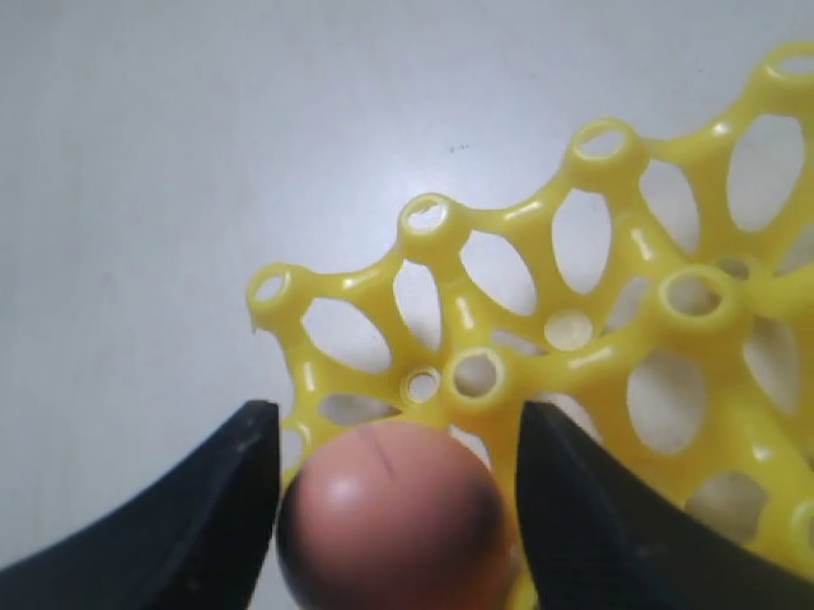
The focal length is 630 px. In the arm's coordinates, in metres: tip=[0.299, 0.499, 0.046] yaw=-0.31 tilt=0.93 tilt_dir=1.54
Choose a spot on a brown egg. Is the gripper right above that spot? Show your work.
Brown egg: at (388, 515)
Where the gripper would land: (402, 444)
Error right in the image: about 0.003 m
Error up in the image: about -0.016 m
Image right, in the arm's axes = (cos(yaw), sin(yaw)) = (cos(-0.31), sin(-0.31)) = (0.952, -0.305)
Image up, in the arm's axes = (-sin(yaw), cos(yaw)) = (0.305, 0.952)
Move = error right * image right + error up * image up = 0.003 * (0.952, -0.305) + (-0.016) * (0.305, 0.952) = (-0.002, -0.016) m
Target = tip + move = (0.299, 0.499) + (-0.002, -0.016) = (0.297, 0.483) m
Distance to move = sqrt((-0.002)^2 + (-0.016)^2) = 0.016 m
Lined up (within 0.02 m)? 0.016 < 0.02, so yes
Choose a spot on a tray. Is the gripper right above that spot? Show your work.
Tray: at (636, 345)
Where the gripper would land: (402, 444)
Error right in the image: about 0.046 m
Error up in the image: about 0.025 m
Image right, in the arm's axes = (cos(yaw), sin(yaw)) = (cos(-0.31), sin(-0.31)) = (0.952, -0.305)
Image up, in the arm's axes = (-sin(yaw), cos(yaw)) = (0.305, 0.952)
Move = error right * image right + error up * image up = 0.046 * (0.952, -0.305) + 0.025 * (0.305, 0.952) = (0.051, 0.010) m
Target = tip + move = (0.299, 0.499) + (0.051, 0.010) = (0.350, 0.509) m
Distance to move = sqrt(0.051^2 + 0.010^2) = 0.052 m
Lined up (within 0.02 m)? 0.052 >= 0.02, so no
